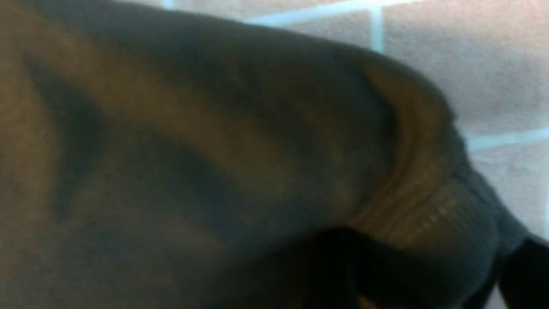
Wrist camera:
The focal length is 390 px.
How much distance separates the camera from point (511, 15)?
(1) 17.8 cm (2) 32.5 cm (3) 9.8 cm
(3)
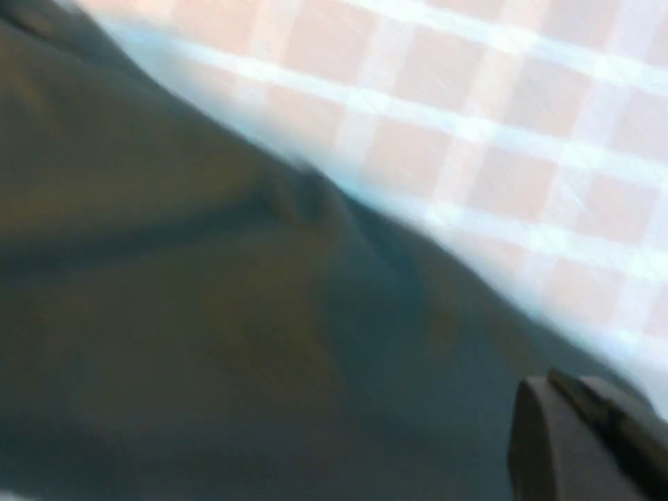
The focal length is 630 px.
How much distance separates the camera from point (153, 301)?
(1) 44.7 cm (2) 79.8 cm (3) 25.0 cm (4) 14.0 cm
(3)
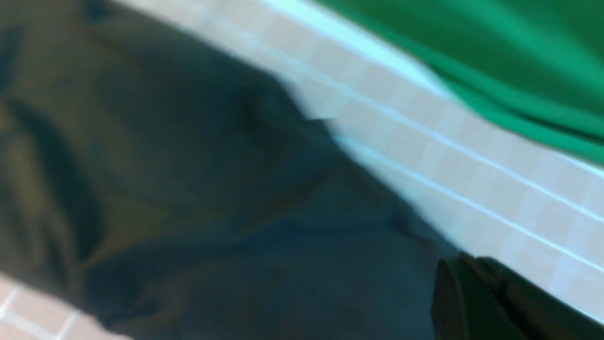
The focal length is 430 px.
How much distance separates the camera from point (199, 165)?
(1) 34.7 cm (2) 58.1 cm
(1)
